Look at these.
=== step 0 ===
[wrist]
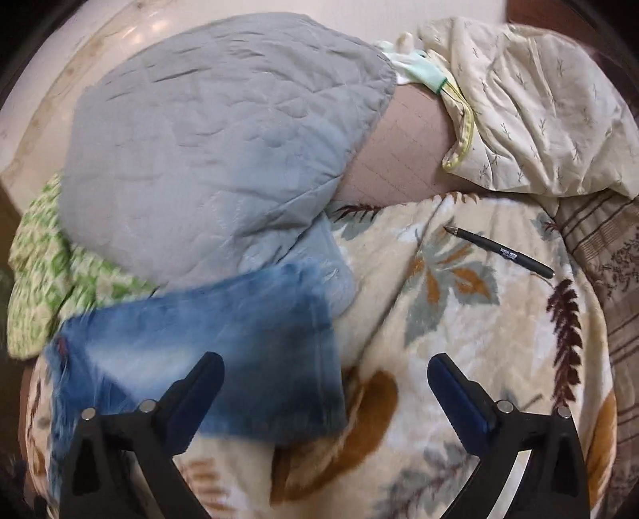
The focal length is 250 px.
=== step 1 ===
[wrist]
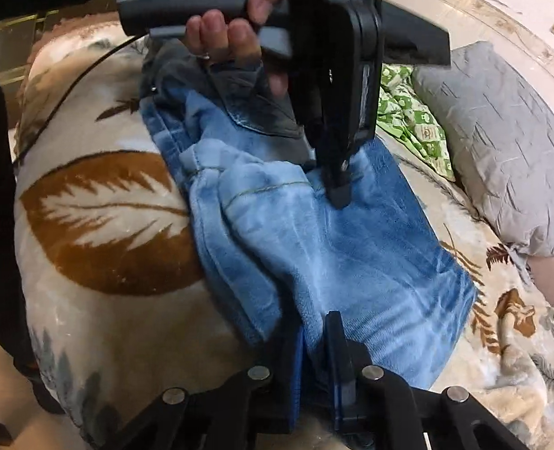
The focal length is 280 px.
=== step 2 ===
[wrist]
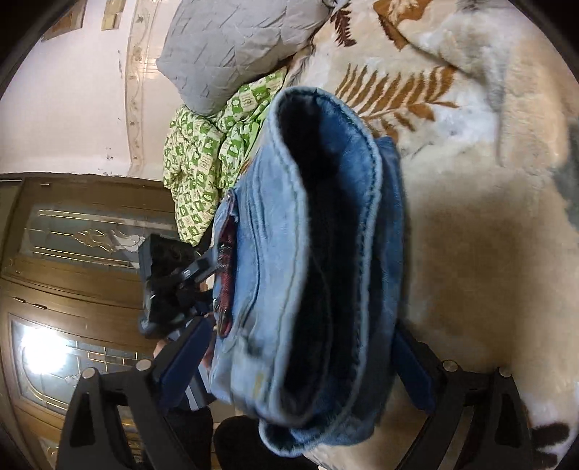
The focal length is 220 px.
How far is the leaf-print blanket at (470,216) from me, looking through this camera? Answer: Roughly 8 centimetres from the viewpoint.
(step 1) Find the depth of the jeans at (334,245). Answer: Maybe 17 centimetres.
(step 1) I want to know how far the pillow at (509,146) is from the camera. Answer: Its depth is about 38 centimetres.
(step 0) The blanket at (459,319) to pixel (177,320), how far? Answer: Just about 29 centimetres.
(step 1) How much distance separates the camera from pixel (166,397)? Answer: It's 6 centimetres away.
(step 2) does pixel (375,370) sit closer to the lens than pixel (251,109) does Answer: yes
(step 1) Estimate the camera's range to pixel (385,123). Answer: Estimated at 50 centimetres.
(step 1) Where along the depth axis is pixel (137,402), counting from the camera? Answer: Approximately 9 centimetres.
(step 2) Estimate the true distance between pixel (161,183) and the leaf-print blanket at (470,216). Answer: Close to 147 centimetres.
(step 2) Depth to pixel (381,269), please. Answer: 10 centimetres.
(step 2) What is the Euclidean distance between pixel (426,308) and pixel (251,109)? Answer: ~51 centimetres
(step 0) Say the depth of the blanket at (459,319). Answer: The camera is 21 centimetres from the blanket at (459,319).
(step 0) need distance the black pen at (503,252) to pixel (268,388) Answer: That's roughly 29 centimetres.
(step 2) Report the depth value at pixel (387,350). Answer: Close to 9 centimetres.
